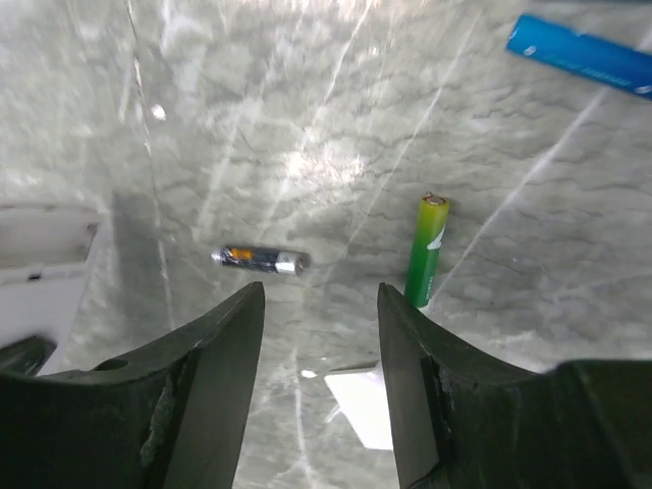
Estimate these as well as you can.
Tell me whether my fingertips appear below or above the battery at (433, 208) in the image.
below
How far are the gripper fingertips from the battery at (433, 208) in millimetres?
approximately 51 millimetres
